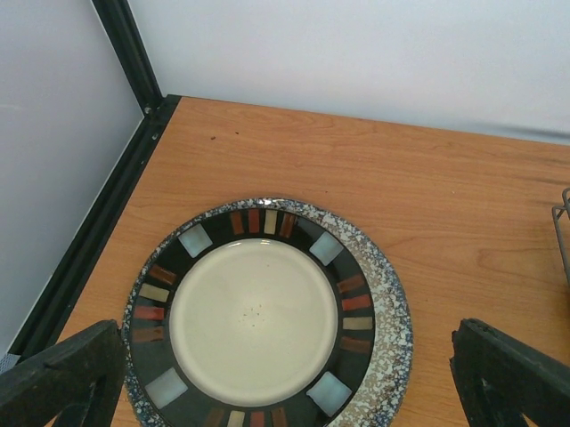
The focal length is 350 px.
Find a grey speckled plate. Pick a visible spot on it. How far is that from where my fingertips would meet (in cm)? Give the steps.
Where the fingertips would meet: pixel (287, 341), depth ≈ 9.5 cm
Grey speckled plate: pixel (165, 396), depth ≈ 28.5 cm
Forward = object depth - fingertip depth = 28.5 - 9.5 = 19.0 cm
Right of the fingertips ≈ -9.8 cm
Down from the fingertips ≈ 11.5 cm
Total distance = √(forward² + right² + down²) = √(19.0² + (-9.8)² + 11.5²) = 24.3 cm
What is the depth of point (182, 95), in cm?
55.1
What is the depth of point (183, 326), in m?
0.328
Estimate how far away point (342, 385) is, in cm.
28.8
